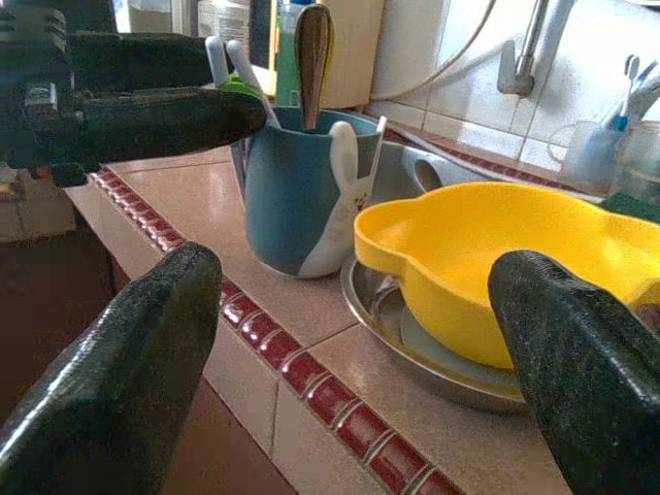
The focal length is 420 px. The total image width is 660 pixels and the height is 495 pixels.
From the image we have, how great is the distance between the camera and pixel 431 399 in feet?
0.64

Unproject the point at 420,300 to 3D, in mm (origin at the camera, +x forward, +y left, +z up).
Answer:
(183, -39, -26)

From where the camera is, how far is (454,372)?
0.17m

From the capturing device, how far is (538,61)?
60.6cm

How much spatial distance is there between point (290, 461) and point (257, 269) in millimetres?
118

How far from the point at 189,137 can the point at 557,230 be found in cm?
19.4

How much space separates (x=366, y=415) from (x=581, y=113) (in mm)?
579

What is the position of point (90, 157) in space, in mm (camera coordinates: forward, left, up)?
(165, 97, 33)

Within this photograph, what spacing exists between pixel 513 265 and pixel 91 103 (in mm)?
159

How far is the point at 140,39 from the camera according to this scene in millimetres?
193

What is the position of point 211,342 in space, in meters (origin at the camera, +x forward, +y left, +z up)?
(0.091, 0.026, -0.022)

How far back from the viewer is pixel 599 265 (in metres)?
0.21

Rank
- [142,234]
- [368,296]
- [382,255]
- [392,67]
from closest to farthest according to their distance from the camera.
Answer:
[382,255]
[368,296]
[142,234]
[392,67]

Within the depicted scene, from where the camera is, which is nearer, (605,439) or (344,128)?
(605,439)

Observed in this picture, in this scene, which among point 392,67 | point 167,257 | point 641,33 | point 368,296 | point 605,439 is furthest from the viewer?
point 392,67

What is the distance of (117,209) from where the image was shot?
1.181 ft

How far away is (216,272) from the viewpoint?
0.09 metres

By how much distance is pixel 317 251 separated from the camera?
0.25 metres

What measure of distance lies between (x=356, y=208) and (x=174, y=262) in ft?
0.56

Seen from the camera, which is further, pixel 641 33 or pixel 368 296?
pixel 641 33

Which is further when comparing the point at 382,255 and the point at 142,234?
the point at 142,234

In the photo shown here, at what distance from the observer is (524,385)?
85mm

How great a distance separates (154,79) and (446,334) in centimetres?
18.6
